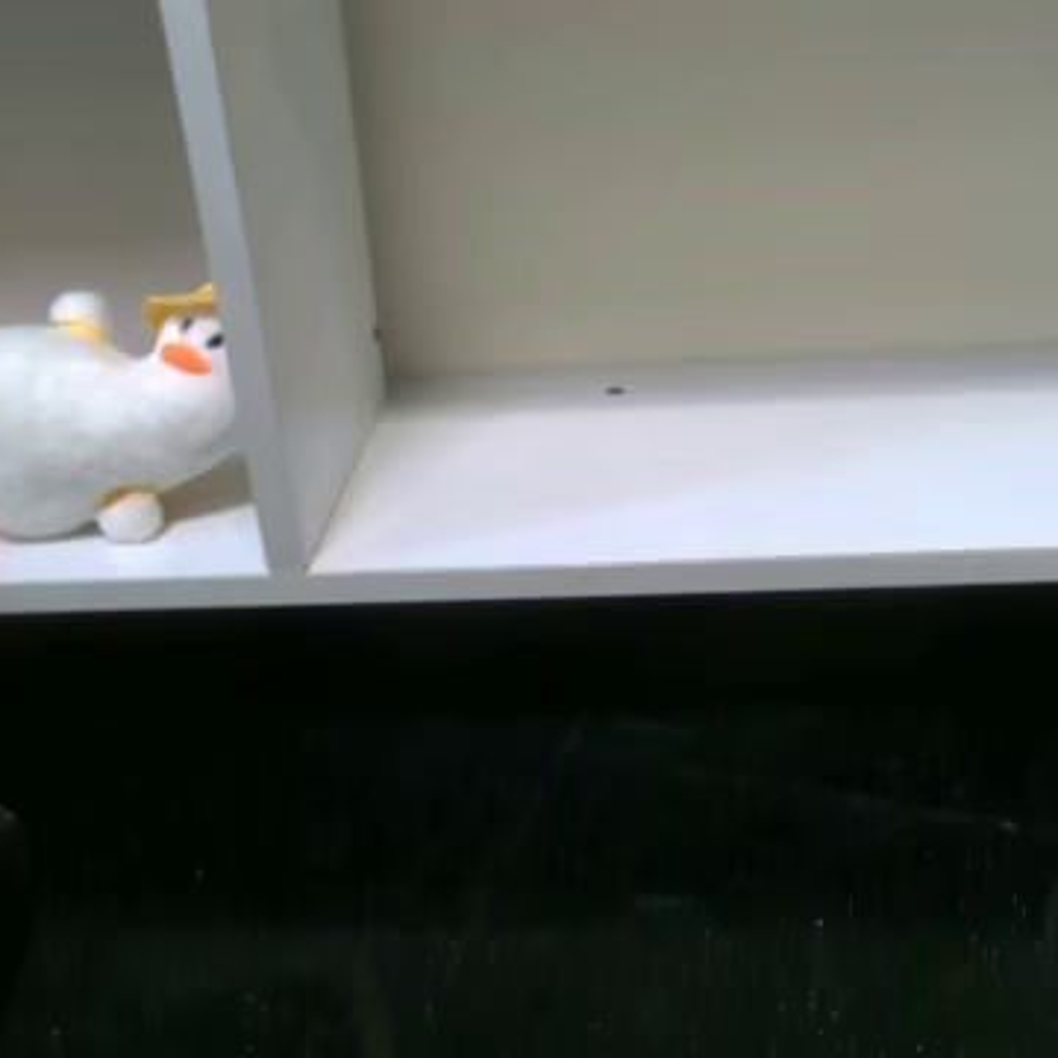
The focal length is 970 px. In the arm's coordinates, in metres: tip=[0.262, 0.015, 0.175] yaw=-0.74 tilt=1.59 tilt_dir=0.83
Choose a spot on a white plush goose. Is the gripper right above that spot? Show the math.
White plush goose: pixel (80, 427)
Where the gripper would land: below the picture
Gap right in the picture: about -0.147 m
Gap up in the picture: about 0.234 m
Picture right, in the arm's axes = (cos(yaw), sin(yaw)) = (cos(-0.74), sin(-0.74)) = (0.738, -0.674)
Picture up, in the arm's axes = (-sin(yaw), cos(yaw)) = (0.674, 0.738)
Move = gap right * picture right + gap up * picture up = -0.147 * (0.738, -0.674) + 0.234 * (0.674, 0.738) = (0.049, 0.272) m
Goal = tip + move = (0.262, 0.015) + (0.049, 0.272) = (0.311, 0.287) m
Length of the move = sqrt(0.049^2 + 0.272^2) = 0.276 m
Lined up (within 0.02 m)? 0.276 >= 0.02, so no
